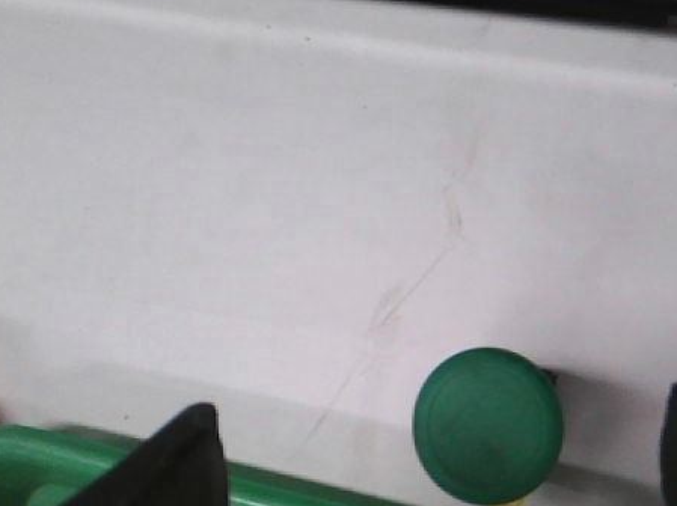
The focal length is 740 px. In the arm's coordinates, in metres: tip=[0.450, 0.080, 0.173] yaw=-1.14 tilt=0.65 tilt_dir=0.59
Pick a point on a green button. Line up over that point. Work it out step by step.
Green button: pixel (489, 423)
Going straight down, the gripper lands at: (489, 456)
Offset right in the picture ≈ 0.001 m
Offset up in the picture ≈ 0.009 m
Picture right, in the arm's axes = (cos(yaw), sin(yaw)) = (cos(-1.14), sin(-1.14)) = (0.418, -0.909)
Picture up, in the arm's axes = (-sin(yaw), cos(yaw)) = (0.909, 0.418)
Move = offset right * picture right + offset up * picture up = 0.001 * (0.418, -0.909) + 0.009 * (0.909, 0.418) = (0.009, 0.003) m
Goal = tip + move = (0.450, 0.080) + (0.009, 0.003) = (0.459, 0.083) m
Distance to move = sqrt(0.009^2 + 0.003^2) = 0.009 m
Lined up already (within 0.02 m)? 0.009 < 0.02, so yes
